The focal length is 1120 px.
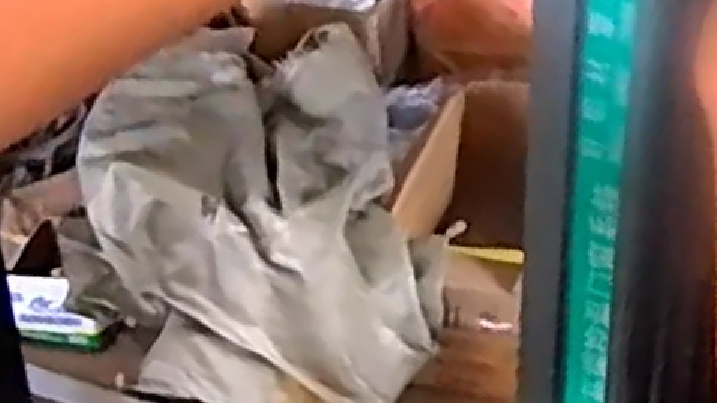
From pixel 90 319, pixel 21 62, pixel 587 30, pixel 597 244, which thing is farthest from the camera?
pixel 90 319

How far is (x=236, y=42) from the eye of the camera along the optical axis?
1537 millimetres

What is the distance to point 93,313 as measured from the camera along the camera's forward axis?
1.19 metres

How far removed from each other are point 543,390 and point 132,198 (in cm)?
72.3

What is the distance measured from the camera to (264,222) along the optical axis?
1106mm

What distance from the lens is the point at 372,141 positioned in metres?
1.18

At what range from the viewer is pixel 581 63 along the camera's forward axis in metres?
0.47

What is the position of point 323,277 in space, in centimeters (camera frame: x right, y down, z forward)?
(-3.3, 7.1, 104.6)

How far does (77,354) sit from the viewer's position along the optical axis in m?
1.23

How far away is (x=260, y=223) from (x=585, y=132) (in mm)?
655

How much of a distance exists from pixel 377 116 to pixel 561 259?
70.6cm

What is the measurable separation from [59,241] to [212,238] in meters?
0.22

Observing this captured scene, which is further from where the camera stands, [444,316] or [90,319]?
[90,319]

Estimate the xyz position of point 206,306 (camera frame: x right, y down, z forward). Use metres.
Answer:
(-0.149, 0.103, 1.108)

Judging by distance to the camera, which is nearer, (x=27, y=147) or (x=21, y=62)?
(x=21, y=62)

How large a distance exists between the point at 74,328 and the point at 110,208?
133mm

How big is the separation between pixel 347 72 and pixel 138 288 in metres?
0.34

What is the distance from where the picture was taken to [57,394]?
1.18 m

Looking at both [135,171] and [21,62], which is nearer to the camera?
[21,62]

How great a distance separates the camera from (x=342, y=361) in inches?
41.82

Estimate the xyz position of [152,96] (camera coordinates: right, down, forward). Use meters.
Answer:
(-0.235, -0.120, 1.283)

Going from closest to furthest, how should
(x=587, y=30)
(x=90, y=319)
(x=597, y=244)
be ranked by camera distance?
(x=587, y=30) → (x=597, y=244) → (x=90, y=319)

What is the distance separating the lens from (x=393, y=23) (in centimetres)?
161.6
